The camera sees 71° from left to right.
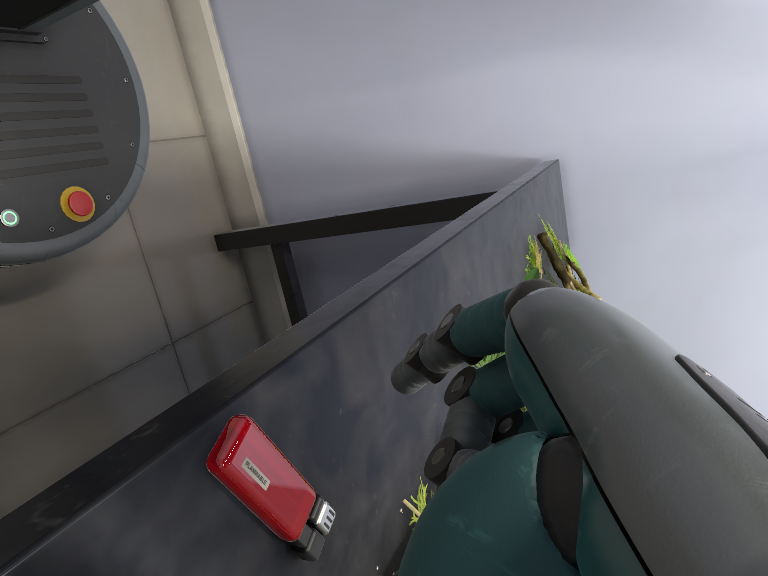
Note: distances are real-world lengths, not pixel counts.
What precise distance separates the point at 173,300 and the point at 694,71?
102.2 centimetres

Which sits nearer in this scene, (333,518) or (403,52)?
(333,518)

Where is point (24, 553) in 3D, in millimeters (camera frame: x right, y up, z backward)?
(-94, -70, -140)

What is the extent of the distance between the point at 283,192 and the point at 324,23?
0.358 m

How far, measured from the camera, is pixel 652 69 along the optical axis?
0.830 metres

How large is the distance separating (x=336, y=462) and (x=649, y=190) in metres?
0.810

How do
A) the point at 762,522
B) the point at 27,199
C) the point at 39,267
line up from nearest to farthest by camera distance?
the point at 762,522, the point at 27,199, the point at 39,267

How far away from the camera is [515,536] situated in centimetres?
9.0

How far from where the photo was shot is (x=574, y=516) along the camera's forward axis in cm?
8.6

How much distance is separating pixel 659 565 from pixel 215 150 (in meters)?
1.282

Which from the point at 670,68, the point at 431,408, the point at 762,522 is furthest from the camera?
the point at 670,68

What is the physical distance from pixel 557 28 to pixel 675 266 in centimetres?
44.0

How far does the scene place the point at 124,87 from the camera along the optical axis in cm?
79.4

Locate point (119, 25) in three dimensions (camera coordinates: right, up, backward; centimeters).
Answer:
(-51.8, 51.4, -104.7)

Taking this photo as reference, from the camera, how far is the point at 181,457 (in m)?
0.185

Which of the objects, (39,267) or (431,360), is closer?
(431,360)

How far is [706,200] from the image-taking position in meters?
0.854

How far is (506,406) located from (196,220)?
1.129 meters

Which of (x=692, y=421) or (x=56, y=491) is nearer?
(x=692, y=421)

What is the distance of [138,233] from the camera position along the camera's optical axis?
1.053 meters

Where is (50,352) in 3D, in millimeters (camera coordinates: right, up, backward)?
(-554, -107, -889)

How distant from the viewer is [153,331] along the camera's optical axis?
3.505ft

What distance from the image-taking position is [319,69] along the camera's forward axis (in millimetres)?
1069
